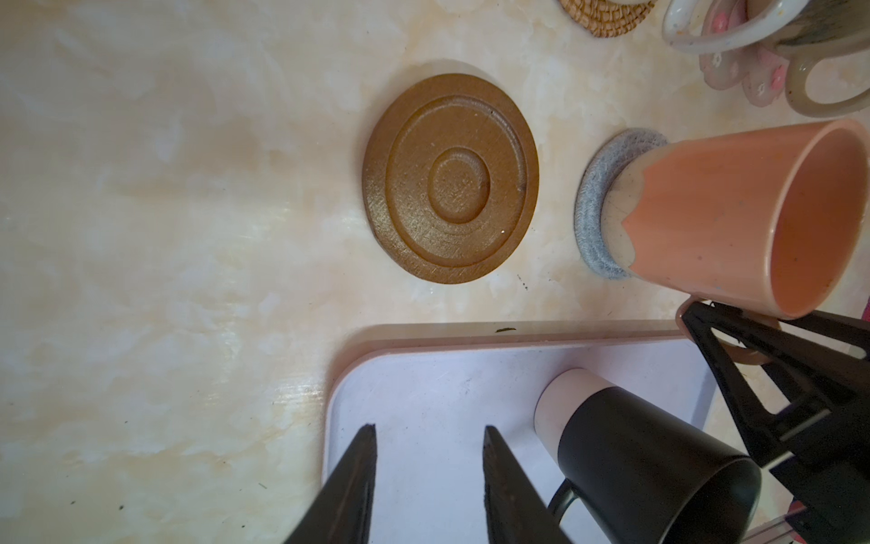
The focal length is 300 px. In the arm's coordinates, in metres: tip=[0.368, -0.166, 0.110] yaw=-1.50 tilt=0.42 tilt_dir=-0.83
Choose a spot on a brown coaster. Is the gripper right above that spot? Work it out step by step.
Brown coaster: at (450, 179)
Where the gripper would land: (371, 322)
Gap right in the image ≈ 0.049 m
Gap up in the image ≈ 0.079 m
Image right, in the arm's axes = (cos(yaw), sin(yaw)) = (cos(-1.50), sin(-1.50)) = (0.071, -0.997)
Image up, in the arm's axes = (-sin(yaw), cos(yaw)) = (0.997, 0.071)
Move = gap right × image right + gap up × image up = 0.049 × (0.071, -0.997) + 0.079 × (0.997, 0.071) = (0.082, -0.043) m
New position = tip + move = (0.368, -0.166) + (0.082, -0.043) = (0.450, -0.209) m
Length of the move = √(0.082² + (-0.043)²) = 0.093 m
Lined up (within 0.02 m)? 0.093 ≥ 0.02, so no
